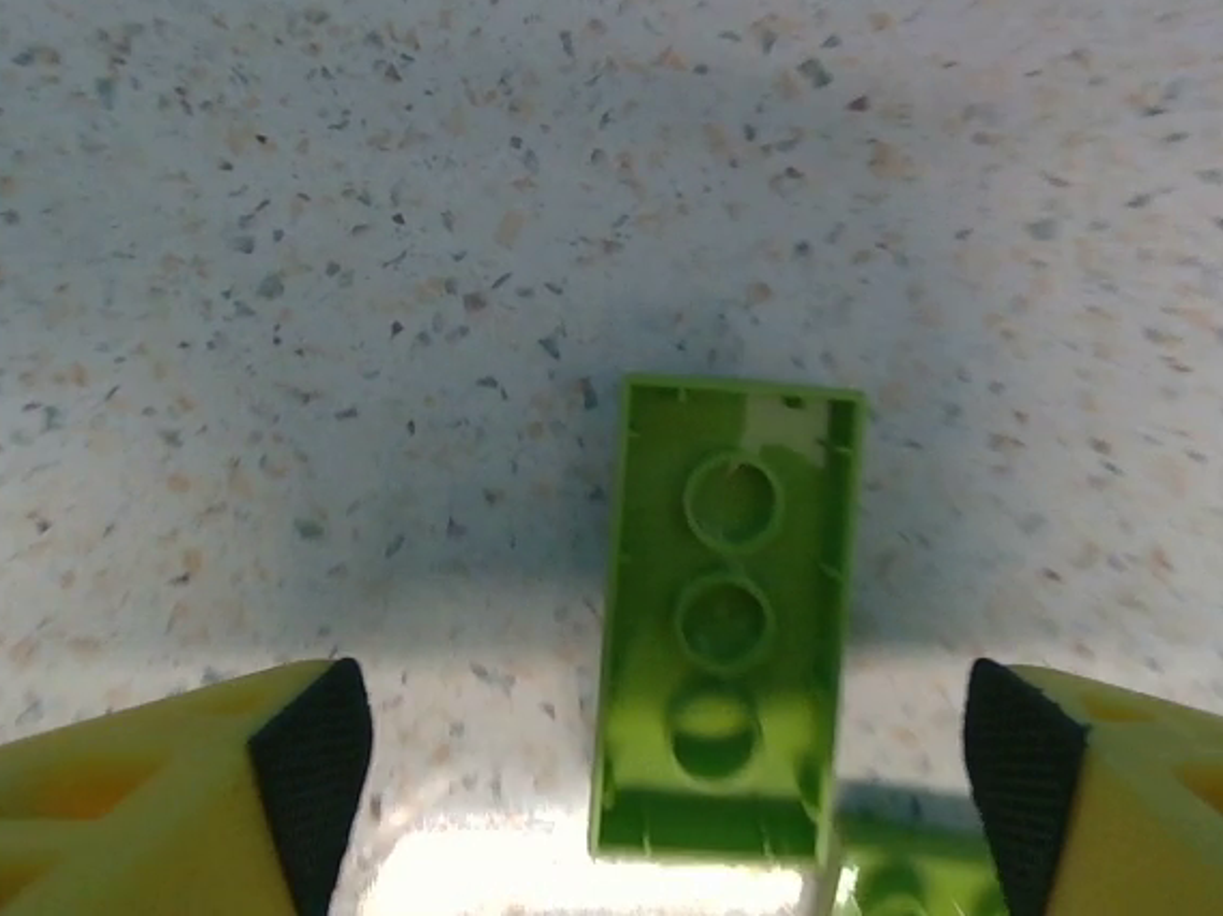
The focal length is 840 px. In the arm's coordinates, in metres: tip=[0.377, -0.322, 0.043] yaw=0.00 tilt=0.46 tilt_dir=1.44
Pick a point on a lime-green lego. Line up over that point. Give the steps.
Lime-green lego: at (734, 512)
Going straight down, the gripper lands at: (658, 651)
Gap right in the picture ≈ 0.010 m
Gap up in the picture ≈ 0.019 m
Picture right, in the arm's axes = (cos(yaw), sin(yaw)) = (cos(0.00), sin(0.00)) = (1.000, 0.000)
Picture up, in the arm's axes = (-sin(yaw), cos(yaw)) = (0.000, 1.000)
Move = gap right × picture right + gap up × picture up = 0.010 × (1.000, 0.000) + 0.019 × (0.000, 1.000) = (0.010, 0.019) m
Goal = tip + move = (0.377, -0.322) + (0.010, 0.019) = (0.387, -0.303) m
Distance to move = √(0.010² + 0.019²) = 0.021 m
Already lined up (within 0.02 m)? 0.021 ≥ 0.02, so no
